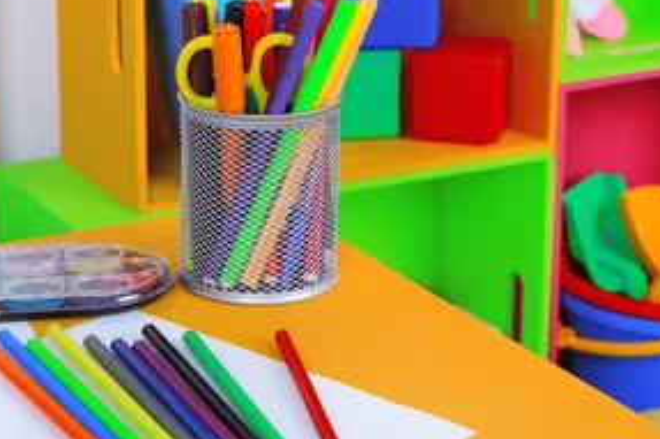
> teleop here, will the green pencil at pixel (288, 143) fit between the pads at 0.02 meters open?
Yes.
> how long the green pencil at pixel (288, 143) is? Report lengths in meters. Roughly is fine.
Approx. 0.2 meters.
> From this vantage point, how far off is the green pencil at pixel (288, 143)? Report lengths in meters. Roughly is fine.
Approx. 1.6 meters.
